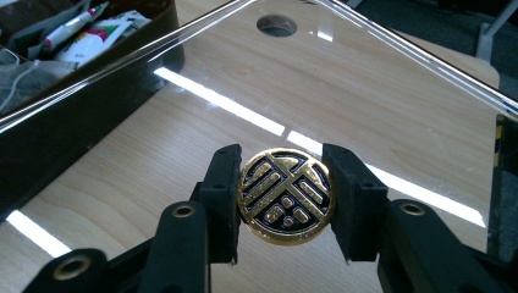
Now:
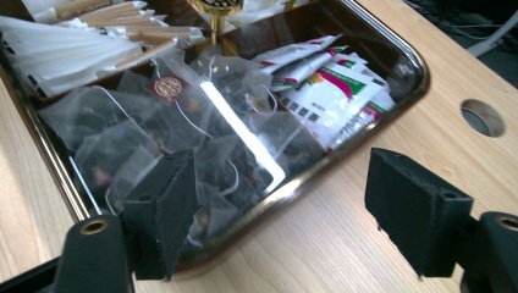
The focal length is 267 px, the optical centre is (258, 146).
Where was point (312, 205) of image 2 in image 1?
[117, 138]
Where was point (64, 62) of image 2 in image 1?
out of view
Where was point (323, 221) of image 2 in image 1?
[128, 146]
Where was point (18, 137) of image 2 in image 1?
out of view
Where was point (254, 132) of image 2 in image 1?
out of view
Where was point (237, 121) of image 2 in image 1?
out of view
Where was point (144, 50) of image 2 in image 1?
out of view
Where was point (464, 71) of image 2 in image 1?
out of view
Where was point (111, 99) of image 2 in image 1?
out of view
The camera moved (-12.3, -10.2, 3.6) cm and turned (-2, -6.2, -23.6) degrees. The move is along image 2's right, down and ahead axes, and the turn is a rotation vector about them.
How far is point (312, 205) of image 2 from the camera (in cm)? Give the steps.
Same point in image 1: (117, 138)
Lens distortion: small
Without the rotation = (117, 138) rotated by (2, 6.2, 23.6) degrees = (167, 82)
Parallax in x = 167 − 312 = -145 px
Pixels from centre = 167 − 258 = -91 px
Depth = (focal length × move right − pixels from centre × move ahead) ÷ parallax = (267 × (-12.3) − (-91) × 3.6) ÷ (-145) = (-3284.1 − (-327.6)) ÷ (-145) = -2956.5 ÷ (-145) = 20.4 cm
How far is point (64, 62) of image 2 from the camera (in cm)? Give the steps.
Same point in image 1: out of view, so can't triangulate
Depth by eye ≈ 16.1 cm
